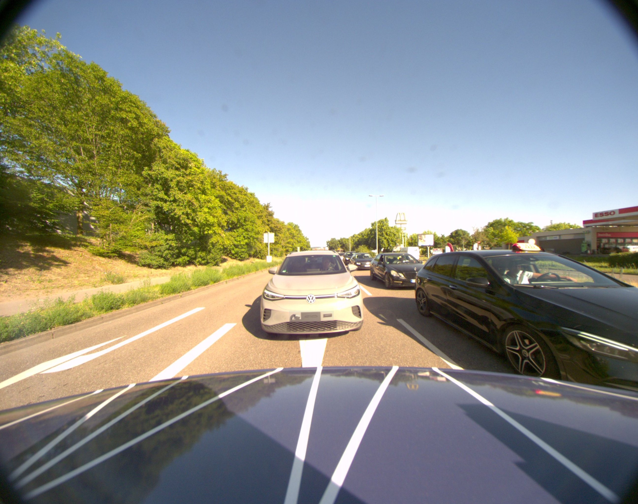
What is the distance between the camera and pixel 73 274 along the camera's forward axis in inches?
408

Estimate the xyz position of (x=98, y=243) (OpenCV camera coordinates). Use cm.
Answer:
(-1496, -77, 1509)

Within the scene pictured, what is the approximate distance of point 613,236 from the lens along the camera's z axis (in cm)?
3460

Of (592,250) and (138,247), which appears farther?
(592,250)

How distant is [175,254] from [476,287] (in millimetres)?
17337

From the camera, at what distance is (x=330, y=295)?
3.80 metres

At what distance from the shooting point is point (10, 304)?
7.00 m

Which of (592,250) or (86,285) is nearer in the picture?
(86,285)

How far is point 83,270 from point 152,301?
23.8 ft

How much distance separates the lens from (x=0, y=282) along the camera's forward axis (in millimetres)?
7879

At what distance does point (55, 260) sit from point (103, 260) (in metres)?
2.14

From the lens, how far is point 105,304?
19.2 feet

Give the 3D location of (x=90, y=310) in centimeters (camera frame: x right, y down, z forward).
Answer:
(-574, 141, 561)

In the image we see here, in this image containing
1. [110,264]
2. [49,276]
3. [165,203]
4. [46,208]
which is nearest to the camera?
[49,276]

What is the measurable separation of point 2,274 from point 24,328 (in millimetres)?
7450

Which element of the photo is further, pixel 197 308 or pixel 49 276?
pixel 49 276

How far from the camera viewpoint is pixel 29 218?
32.6 ft

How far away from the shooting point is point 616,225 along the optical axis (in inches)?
1385

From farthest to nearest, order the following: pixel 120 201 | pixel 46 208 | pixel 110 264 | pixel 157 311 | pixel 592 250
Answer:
pixel 592 250 > pixel 120 201 > pixel 110 264 > pixel 46 208 > pixel 157 311

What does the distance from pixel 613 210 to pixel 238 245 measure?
4574 centimetres

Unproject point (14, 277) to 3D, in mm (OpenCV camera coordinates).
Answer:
(-11565, 867, 8480)

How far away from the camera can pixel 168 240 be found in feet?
47.9

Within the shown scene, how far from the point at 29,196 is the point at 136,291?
7.93m
